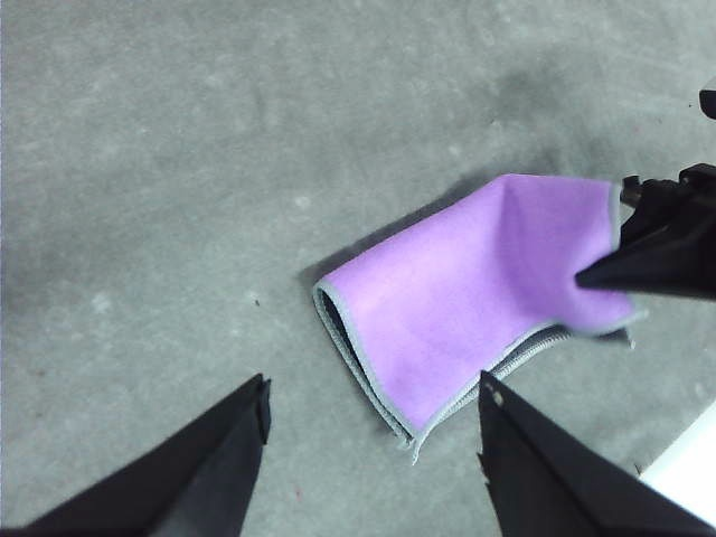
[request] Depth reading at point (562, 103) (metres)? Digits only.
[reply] 0.436
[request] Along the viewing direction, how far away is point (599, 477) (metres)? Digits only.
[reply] 0.082
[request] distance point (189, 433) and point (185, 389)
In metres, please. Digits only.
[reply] 0.202
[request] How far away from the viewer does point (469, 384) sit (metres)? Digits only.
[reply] 0.342
